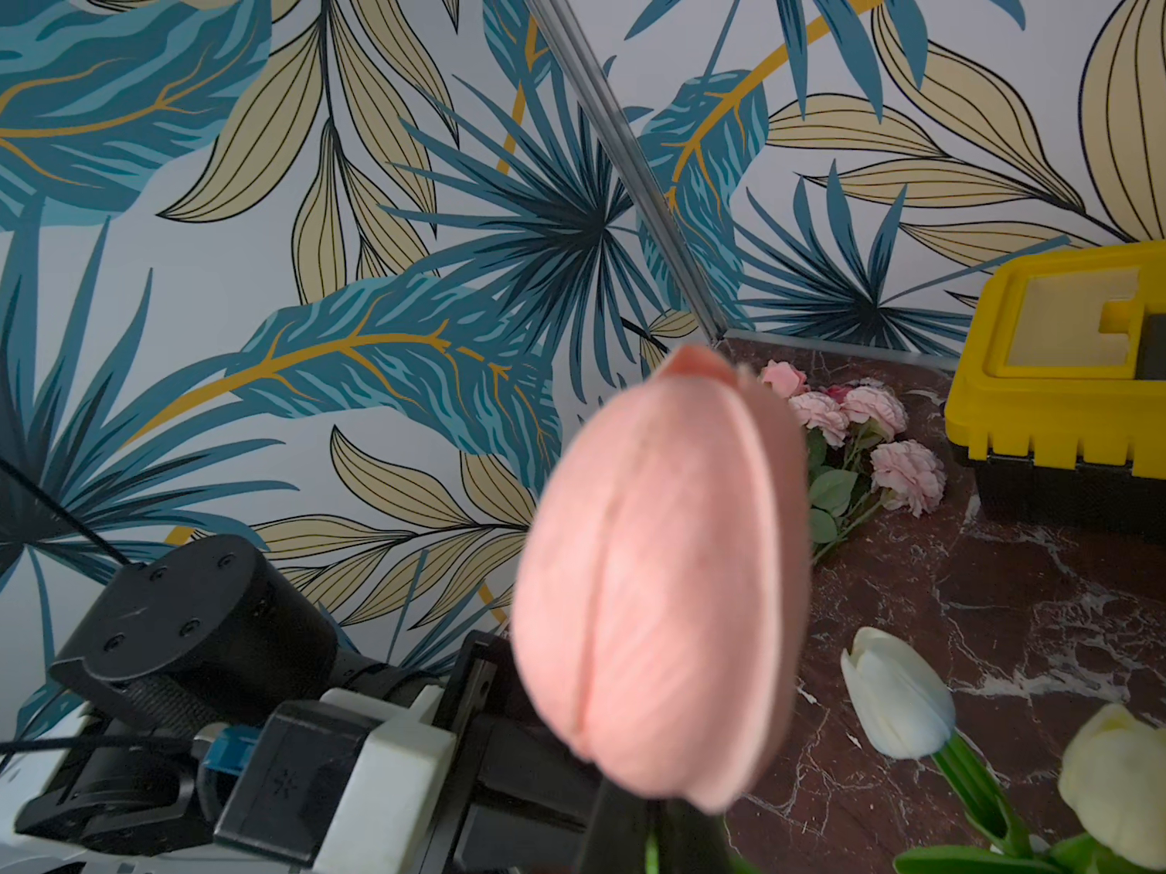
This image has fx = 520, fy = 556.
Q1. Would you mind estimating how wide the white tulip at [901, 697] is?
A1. 1.3 inches

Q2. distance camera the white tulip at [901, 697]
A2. 7.7 inches

